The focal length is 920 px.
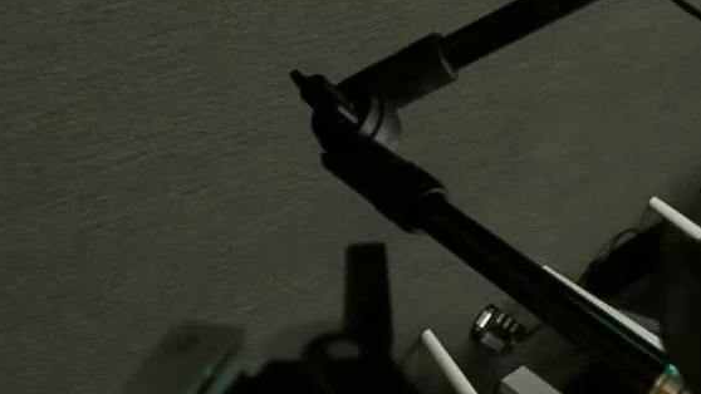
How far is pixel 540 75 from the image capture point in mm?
2113

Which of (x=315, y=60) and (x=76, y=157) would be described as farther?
(x=315, y=60)

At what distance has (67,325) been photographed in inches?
63.44

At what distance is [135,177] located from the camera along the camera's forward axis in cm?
155.2

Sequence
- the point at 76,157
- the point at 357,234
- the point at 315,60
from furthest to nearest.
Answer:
the point at 357,234, the point at 315,60, the point at 76,157

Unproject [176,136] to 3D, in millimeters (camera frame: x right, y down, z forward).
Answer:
(-292, -103, 1565)

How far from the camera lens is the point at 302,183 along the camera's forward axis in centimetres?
180.2

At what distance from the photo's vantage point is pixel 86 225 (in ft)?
5.035

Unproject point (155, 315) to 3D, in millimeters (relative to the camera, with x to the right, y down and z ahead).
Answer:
(-362, 221, 1725)

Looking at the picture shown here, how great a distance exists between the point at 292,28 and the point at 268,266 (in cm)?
50.1

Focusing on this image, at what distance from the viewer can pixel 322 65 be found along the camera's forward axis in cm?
169.2

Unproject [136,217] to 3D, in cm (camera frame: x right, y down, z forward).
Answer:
(-36.7, 3.6, 159.5)

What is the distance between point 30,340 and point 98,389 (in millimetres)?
201

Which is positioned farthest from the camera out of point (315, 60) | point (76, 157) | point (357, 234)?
point (357, 234)

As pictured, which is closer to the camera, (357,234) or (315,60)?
(315,60)

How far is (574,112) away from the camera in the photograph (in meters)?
2.276

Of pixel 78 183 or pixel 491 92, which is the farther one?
pixel 491 92

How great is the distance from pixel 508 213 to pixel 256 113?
2.924ft

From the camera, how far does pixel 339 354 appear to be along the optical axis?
12.0cm

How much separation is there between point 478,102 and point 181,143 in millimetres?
725

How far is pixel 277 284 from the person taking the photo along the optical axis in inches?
74.44

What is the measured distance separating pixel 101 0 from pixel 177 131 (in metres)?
0.274

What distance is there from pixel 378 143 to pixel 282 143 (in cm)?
132.0
